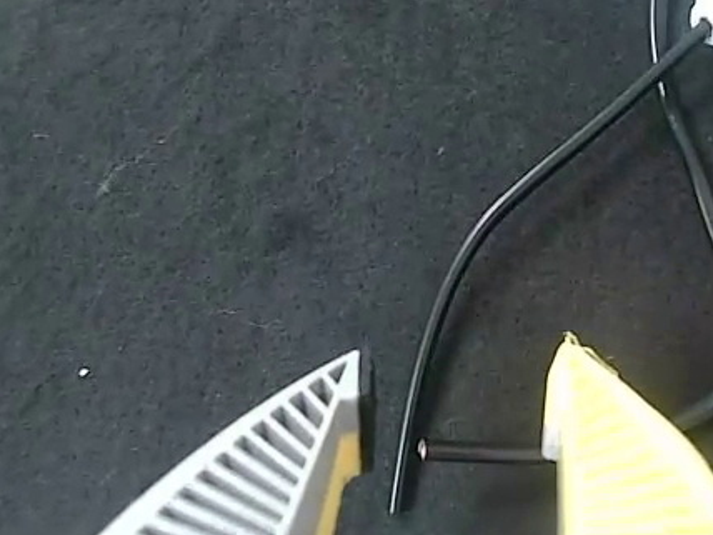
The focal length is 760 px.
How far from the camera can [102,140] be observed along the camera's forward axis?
215 millimetres

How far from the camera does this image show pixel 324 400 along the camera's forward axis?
0.120 m

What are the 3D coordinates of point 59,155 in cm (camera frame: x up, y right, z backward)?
(3.1, -8.3, -21.7)

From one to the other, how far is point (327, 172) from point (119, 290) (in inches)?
2.40

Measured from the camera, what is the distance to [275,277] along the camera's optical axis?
18.7 centimetres

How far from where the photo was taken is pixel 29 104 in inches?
8.91

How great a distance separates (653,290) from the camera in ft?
0.527

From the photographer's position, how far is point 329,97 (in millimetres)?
199

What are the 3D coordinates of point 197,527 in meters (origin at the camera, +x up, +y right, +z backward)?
(-0.031, -0.019, -0.092)

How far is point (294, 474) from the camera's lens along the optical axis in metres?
0.101

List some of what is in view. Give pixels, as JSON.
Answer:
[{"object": "black cable", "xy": [425, 350]}]

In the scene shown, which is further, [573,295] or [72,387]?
[72,387]

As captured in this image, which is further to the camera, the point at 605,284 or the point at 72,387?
the point at 72,387

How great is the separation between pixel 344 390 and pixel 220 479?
0.082ft

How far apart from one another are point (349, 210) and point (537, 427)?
2.69 inches

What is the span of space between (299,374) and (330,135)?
6.2 centimetres

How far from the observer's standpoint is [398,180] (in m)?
0.186

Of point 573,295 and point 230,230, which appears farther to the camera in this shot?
point 230,230
